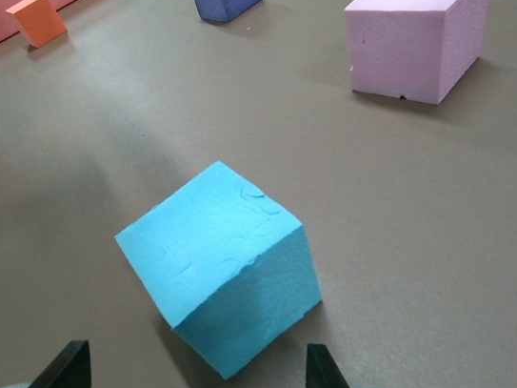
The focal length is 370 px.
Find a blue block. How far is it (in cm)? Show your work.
Location: (218, 3)
Endpoints: (196, 4), (254, 4)
Size in the image = 254 - 196 = 58 px
Actual size: about 7.3 cm
Distance = focal length * actual size / size in the image = 370 * 7.3 / 58 = 46.6 cm
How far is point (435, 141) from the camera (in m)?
0.223
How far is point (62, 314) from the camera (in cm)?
23.1
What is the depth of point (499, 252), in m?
0.168
